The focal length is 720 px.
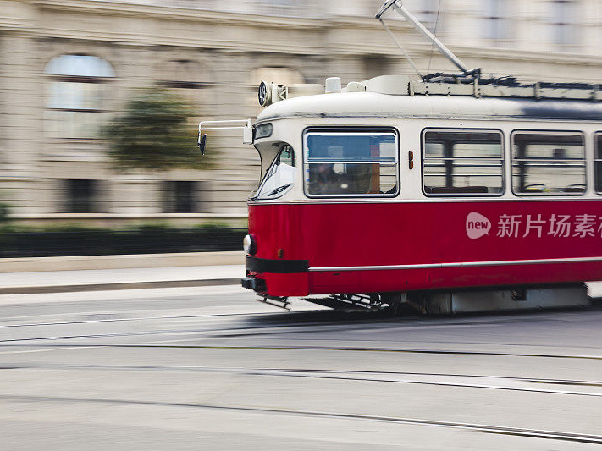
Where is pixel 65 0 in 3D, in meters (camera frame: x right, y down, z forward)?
(-8.34, -7.98, 25.57)

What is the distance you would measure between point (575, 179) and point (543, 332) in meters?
2.53

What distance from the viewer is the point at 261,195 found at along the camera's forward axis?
9058 mm

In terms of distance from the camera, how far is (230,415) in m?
5.02

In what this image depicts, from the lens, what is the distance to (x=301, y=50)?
2844 centimetres

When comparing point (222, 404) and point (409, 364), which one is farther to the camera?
point (409, 364)

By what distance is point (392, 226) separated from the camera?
28.7 feet

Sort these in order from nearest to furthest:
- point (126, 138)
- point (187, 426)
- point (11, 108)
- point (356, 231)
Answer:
point (187, 426) < point (356, 231) < point (126, 138) < point (11, 108)

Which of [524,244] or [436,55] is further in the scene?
[436,55]

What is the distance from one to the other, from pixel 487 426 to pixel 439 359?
2087 mm

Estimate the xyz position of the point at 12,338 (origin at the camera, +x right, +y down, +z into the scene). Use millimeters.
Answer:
(-3415, 1332, 8553)

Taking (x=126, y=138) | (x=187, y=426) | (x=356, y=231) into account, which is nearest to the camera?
(x=187, y=426)

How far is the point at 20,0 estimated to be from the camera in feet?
81.4

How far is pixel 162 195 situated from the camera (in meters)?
26.9

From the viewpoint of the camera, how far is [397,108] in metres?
8.85

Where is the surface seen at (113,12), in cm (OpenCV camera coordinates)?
(-681, -776, 2623)

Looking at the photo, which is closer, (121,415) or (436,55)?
(121,415)

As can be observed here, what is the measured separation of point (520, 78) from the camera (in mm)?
30945

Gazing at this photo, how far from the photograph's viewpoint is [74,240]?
18224 millimetres

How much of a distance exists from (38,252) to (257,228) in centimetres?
1074

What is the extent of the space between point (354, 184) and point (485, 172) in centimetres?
180

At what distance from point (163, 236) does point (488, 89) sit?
11.6 m

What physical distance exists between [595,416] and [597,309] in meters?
5.75
